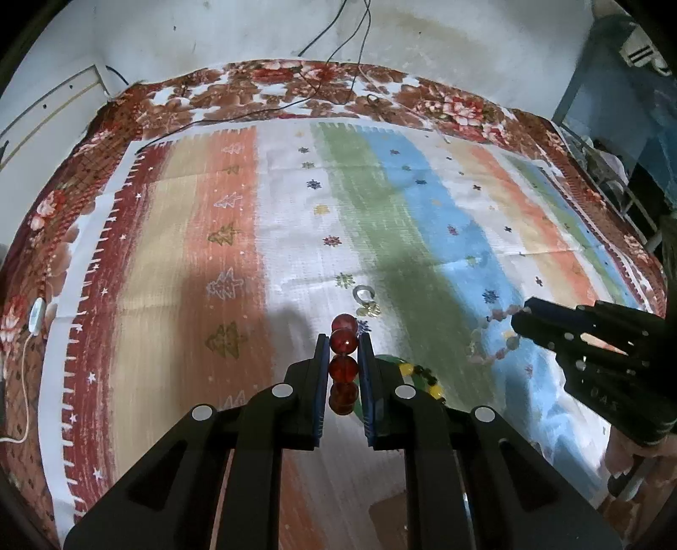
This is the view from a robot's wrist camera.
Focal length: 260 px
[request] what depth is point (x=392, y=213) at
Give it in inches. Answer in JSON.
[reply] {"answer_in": 14.7}
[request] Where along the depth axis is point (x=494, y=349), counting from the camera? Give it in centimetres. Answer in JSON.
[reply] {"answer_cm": 26.8}
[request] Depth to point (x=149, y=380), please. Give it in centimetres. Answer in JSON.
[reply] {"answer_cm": 18.5}
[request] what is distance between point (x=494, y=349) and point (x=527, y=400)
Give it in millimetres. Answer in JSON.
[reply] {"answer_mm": 83}
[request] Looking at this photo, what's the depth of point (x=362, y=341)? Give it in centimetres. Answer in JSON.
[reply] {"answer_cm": 11.3}
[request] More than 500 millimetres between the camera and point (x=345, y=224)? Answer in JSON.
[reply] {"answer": false}
